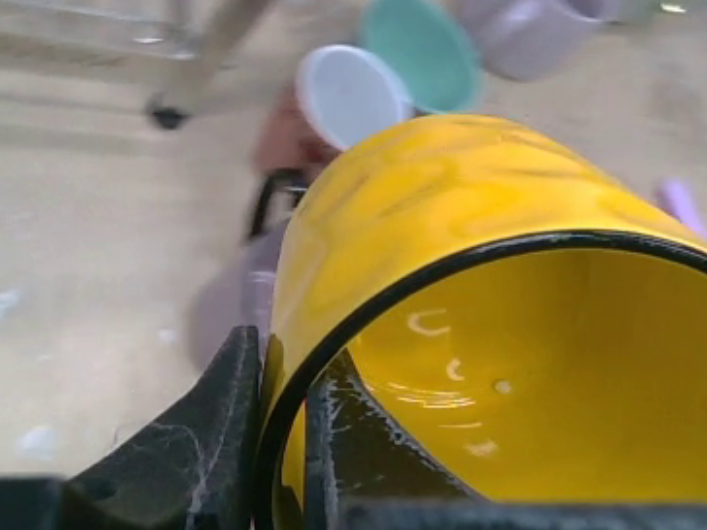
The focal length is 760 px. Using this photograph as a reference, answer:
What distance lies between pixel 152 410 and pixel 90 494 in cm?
34.6

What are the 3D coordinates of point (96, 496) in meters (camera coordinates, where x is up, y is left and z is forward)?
(-0.021, 0.023, 0.069)

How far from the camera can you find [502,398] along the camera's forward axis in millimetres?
177

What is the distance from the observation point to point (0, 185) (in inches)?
15.29

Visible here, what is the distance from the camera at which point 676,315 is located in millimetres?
147

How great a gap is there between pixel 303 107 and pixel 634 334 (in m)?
0.270

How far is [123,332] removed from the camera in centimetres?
40.2

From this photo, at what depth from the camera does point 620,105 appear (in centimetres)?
69.7

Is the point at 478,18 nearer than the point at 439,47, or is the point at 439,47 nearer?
the point at 439,47

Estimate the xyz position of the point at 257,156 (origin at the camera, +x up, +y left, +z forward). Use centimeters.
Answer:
(6.8, 6.0, 46.6)

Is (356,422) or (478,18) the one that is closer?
(356,422)

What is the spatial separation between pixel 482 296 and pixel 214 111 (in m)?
0.333

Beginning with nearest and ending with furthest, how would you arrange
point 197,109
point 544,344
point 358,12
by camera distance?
point 544,344 → point 197,109 → point 358,12

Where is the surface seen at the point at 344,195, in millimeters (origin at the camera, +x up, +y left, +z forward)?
(13, 2, 144)

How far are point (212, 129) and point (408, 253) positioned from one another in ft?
1.240

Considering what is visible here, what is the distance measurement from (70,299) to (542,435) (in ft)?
0.962

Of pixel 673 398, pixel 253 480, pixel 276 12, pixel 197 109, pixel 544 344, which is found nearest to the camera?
pixel 253 480

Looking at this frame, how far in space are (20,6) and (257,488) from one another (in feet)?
1.325

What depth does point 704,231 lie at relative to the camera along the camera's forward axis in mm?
710

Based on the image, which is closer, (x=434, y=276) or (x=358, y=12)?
(x=434, y=276)

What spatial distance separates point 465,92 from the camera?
514mm

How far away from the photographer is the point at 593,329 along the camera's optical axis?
0.558ft

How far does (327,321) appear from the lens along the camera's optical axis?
110 mm
